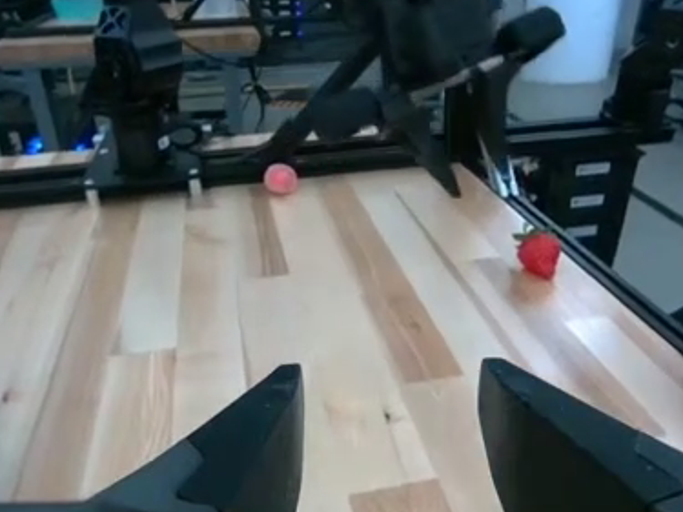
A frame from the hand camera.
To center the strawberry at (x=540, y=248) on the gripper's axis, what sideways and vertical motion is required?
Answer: 15.6cm right and 8.0cm down.
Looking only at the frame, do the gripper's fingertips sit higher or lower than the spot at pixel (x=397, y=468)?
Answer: Higher.
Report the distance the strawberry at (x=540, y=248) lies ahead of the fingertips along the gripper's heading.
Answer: 36.3cm.
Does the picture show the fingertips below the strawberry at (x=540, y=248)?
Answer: Yes.
